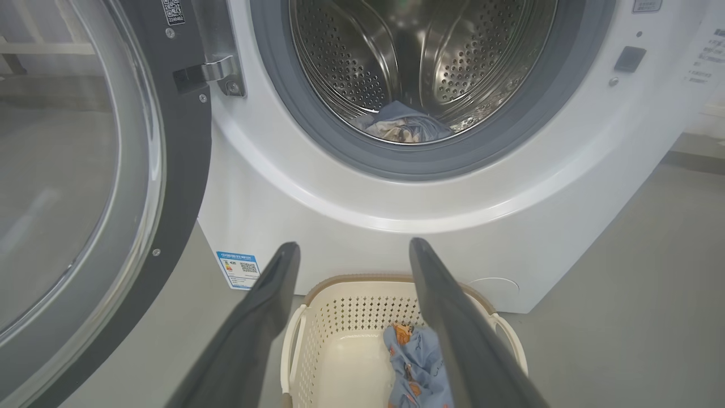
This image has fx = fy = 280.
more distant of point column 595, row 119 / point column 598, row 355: point column 598, row 355
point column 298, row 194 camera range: 37 cm
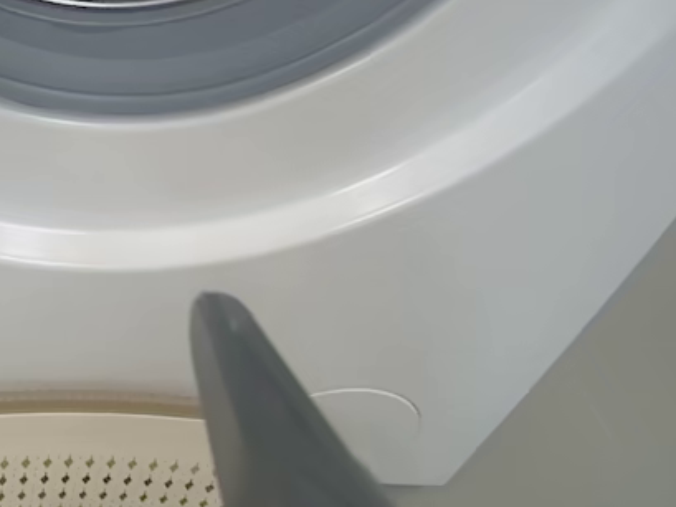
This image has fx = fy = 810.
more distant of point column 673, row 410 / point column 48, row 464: point column 673, row 410
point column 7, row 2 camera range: 31 cm
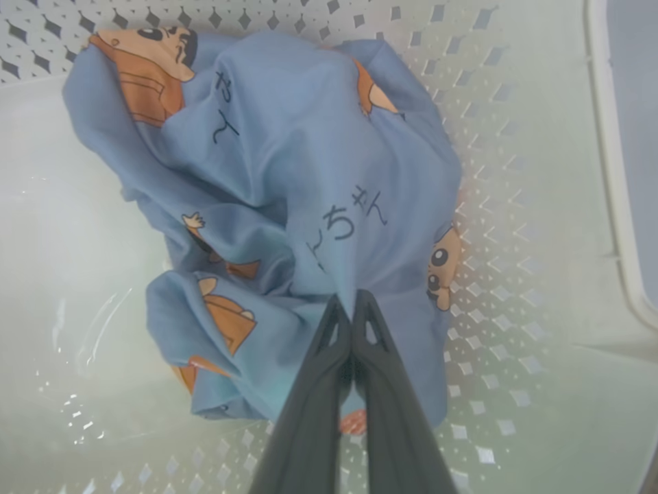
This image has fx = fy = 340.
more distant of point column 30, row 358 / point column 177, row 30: point column 30, row 358
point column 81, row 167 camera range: 15 cm
